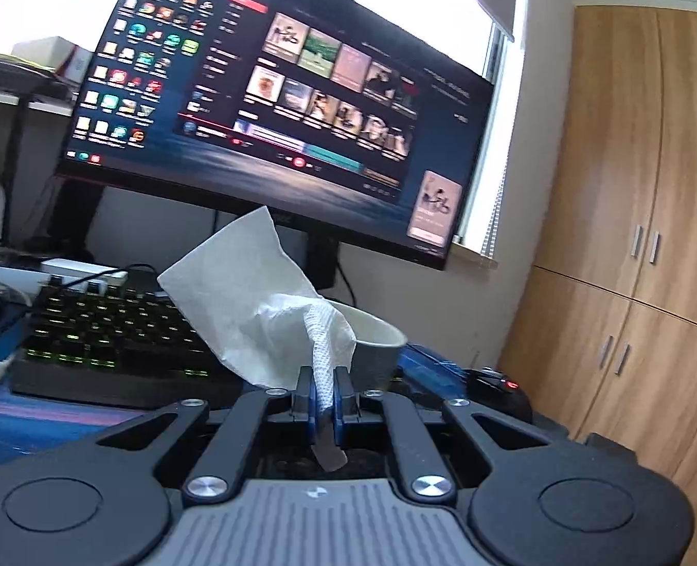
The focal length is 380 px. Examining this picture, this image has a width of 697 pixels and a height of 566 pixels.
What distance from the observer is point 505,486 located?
0.184 ft

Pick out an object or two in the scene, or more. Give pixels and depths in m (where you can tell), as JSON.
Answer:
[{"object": "white paper tissue", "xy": [244, 308]}, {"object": "mouse", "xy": [496, 385], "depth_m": 0.420}, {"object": "mug", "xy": [377, 349], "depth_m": 0.187}, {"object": "wooden wardrobe", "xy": [635, 246], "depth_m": 1.026}]

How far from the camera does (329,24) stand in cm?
43.7

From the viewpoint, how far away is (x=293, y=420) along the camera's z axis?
9.4 centimetres

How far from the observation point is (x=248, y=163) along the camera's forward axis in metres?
0.444

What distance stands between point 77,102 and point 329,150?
32.7 centimetres

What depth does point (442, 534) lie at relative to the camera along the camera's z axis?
0.047 m

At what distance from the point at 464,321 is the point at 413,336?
23.0cm

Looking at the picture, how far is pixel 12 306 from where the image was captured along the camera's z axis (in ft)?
0.765

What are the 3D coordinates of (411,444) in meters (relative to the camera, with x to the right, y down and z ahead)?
(0.013, 0.033, 0.074)

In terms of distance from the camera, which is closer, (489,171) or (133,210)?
(133,210)

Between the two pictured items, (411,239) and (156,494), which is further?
(411,239)

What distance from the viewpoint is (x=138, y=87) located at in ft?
1.104

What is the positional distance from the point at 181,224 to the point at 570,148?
138.5 cm

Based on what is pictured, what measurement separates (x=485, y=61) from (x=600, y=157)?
1.866 feet

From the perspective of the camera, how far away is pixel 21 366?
0.541 ft

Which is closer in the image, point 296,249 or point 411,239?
point 411,239

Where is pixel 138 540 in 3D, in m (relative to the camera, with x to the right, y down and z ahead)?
(-0.029, 0.037, 0.039)
